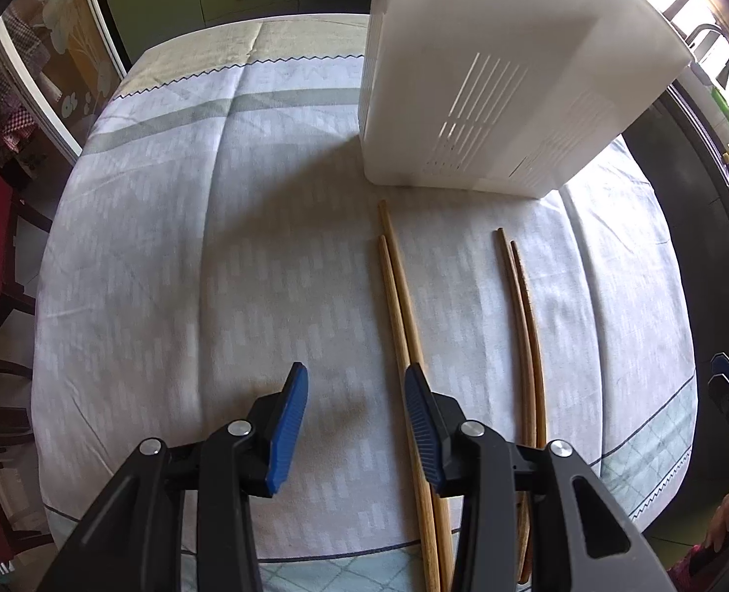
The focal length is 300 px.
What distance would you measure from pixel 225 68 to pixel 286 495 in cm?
30.8

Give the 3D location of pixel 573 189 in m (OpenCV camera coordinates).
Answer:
(0.169, -0.086, 0.191)

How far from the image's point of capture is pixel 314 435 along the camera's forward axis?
12.6 cm

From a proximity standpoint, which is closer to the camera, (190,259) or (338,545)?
(338,545)

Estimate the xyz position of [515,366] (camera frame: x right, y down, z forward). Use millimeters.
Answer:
(82, 38, 147)

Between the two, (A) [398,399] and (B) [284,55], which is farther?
(B) [284,55]

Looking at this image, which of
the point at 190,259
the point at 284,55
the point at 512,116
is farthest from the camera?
the point at 284,55

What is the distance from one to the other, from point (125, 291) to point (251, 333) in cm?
8.2

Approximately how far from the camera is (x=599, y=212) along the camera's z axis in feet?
0.62

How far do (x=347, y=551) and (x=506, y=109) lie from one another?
8.58 inches

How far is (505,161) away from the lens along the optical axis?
140mm

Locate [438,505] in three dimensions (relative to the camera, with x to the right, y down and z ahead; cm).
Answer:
(3.7, 10.3, 12.0)

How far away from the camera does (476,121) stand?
0.364 feet

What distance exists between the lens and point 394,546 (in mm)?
114

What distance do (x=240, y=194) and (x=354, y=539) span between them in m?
0.19

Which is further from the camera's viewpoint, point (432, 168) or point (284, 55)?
point (284, 55)

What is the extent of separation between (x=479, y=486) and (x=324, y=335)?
0.10 meters

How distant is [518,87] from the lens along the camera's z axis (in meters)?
0.09

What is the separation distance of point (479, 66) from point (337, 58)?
0.589 feet

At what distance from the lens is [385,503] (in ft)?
0.40

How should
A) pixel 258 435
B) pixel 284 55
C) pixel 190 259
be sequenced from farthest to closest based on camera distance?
1. pixel 284 55
2. pixel 190 259
3. pixel 258 435

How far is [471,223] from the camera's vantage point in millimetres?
166

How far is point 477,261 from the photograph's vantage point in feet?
0.52
